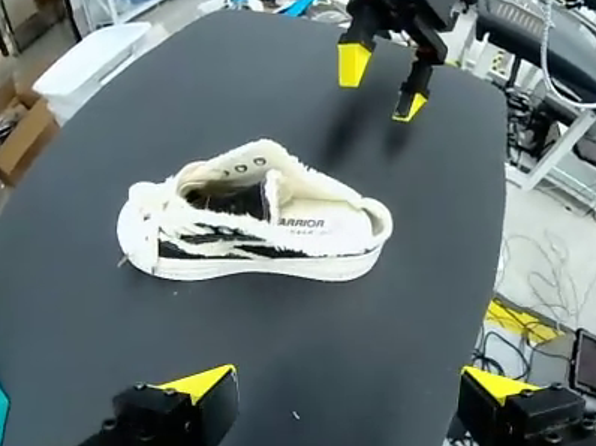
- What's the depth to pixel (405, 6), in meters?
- about 0.246 m
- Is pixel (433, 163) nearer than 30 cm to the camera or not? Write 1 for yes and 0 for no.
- 0
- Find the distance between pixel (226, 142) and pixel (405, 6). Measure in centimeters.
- about 25.8 cm
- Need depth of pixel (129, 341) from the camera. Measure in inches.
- about 10.3 in
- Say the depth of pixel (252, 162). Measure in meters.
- about 0.253 m
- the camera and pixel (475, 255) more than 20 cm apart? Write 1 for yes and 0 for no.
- 1
